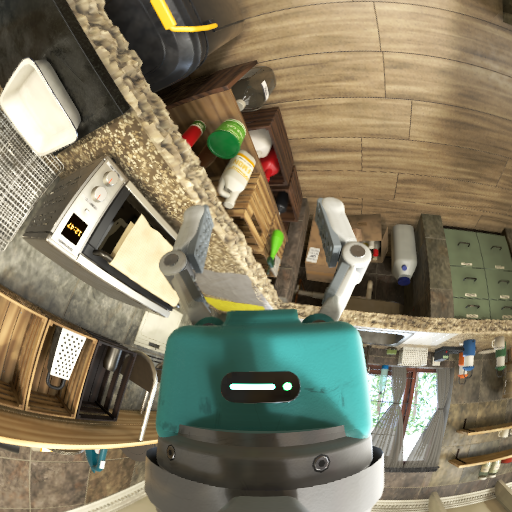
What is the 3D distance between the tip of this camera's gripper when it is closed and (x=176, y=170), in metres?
0.493

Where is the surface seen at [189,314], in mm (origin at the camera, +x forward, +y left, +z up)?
(83, 25, -22)

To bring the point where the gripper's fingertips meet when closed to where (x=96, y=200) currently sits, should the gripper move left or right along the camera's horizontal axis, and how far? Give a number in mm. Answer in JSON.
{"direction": "left", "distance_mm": 389}

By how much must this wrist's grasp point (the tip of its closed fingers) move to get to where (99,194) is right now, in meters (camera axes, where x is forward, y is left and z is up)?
(0.342, 0.381, 0.128)

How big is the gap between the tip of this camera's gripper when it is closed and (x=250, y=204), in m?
0.919

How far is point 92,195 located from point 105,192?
1.38 inches

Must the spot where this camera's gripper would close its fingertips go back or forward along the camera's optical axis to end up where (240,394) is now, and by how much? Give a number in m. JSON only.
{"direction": "back", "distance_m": 0.070}

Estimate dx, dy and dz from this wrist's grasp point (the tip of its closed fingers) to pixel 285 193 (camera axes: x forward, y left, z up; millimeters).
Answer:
(1381, -192, 395)

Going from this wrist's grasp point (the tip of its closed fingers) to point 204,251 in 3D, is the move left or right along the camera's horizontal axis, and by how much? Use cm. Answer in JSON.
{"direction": "left", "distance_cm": 2.9}

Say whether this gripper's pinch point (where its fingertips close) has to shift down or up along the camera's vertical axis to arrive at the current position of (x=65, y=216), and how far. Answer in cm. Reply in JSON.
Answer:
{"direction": "up", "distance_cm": 7.0}

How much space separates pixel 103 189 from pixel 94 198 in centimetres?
3.2

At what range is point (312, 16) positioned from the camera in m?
0.622

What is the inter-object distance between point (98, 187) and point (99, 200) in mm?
32

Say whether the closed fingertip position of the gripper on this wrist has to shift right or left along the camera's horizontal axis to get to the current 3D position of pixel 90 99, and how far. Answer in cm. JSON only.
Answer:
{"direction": "left", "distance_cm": 34.9}

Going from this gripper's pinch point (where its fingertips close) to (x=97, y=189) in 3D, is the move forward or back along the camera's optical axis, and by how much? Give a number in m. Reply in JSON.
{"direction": "forward", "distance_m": 0.335}

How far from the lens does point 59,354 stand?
22.87 inches

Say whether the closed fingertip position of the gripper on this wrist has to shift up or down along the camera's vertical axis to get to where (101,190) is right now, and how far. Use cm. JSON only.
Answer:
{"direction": "up", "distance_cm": 13.9}

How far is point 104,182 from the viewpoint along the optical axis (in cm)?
47.9

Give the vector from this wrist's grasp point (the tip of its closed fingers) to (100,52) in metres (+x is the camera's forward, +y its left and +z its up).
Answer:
(0.132, 0.301, 0.370)

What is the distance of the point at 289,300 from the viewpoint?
1453 millimetres
